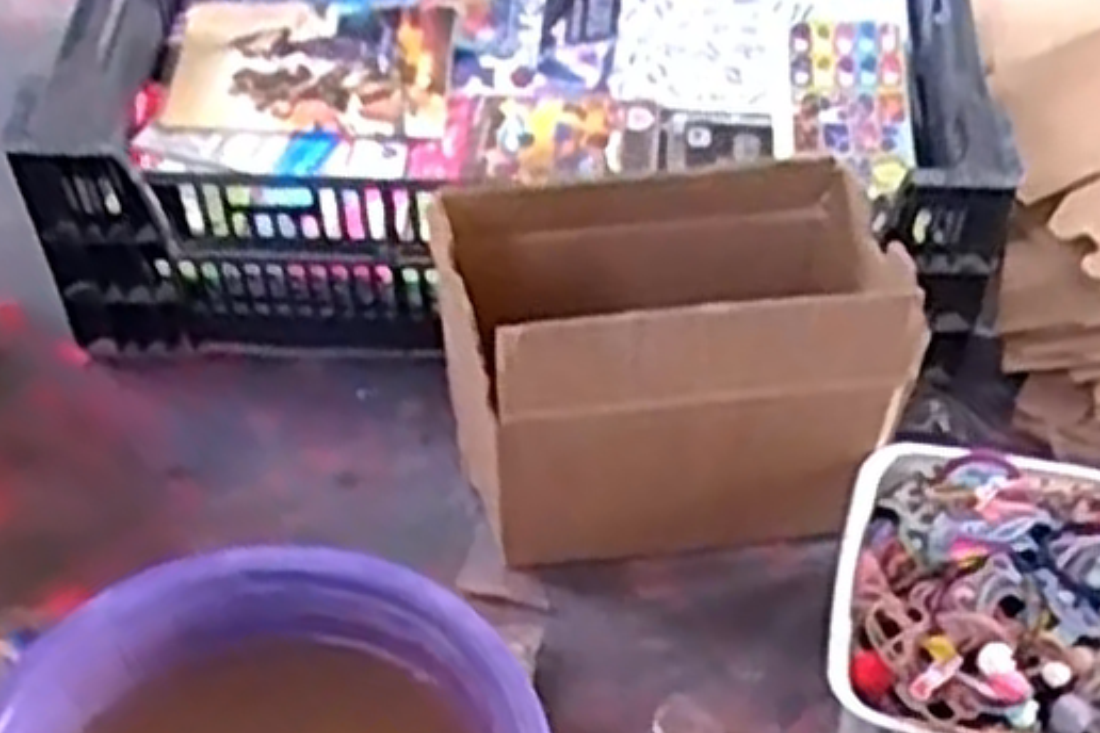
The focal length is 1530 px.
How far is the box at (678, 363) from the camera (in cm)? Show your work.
Opposite edges: (442, 350), (926, 350)
Actual size ≈ 28.2 cm
Size in the image = 926 - 442 = 484 px
Distance = focal length · actual size / size in the image = 1530 · 28.2 / 484 = 89.1 cm
